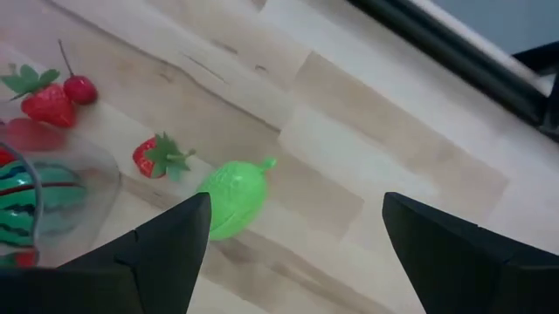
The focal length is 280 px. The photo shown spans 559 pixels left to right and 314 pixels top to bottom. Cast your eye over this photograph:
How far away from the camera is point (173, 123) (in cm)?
24.0

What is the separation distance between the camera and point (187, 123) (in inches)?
9.49

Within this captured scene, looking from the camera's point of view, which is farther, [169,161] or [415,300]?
[415,300]

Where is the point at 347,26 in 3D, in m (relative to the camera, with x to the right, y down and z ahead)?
(0.059, -0.112, 0.247)

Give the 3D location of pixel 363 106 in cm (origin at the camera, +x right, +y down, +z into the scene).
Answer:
(7.5, -4.3, 25.1)

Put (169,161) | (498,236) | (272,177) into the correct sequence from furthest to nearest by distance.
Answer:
(272,177), (169,161), (498,236)

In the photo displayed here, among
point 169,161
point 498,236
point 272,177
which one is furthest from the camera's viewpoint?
point 272,177

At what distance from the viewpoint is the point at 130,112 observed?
23.7cm

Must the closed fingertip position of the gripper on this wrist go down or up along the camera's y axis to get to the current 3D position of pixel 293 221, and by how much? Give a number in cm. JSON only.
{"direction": "down", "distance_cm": 4.0}

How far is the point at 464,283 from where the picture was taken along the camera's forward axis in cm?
6.9

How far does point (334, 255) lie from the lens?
255 mm

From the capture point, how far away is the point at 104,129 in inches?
9.31

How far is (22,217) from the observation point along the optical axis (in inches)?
7.24

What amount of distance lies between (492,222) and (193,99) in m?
0.295

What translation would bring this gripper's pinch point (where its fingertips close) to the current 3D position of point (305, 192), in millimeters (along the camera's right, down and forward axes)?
(13, 14, 141)

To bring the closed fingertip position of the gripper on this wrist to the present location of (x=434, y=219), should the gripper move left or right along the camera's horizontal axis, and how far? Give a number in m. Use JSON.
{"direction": "right", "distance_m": 0.034}

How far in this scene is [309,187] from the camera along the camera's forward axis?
251 millimetres

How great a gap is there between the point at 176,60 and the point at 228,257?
175 millimetres

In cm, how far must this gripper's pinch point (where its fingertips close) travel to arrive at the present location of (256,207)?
10.7

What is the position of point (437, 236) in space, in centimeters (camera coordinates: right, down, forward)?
(4.4, 2.2, 7.8)

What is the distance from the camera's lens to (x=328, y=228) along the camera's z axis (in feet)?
0.832

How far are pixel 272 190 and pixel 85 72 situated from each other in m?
0.184

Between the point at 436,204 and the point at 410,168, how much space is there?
0.042m

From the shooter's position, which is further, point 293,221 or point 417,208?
point 293,221

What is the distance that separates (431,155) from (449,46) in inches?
3.72

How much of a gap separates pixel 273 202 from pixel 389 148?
0.114m
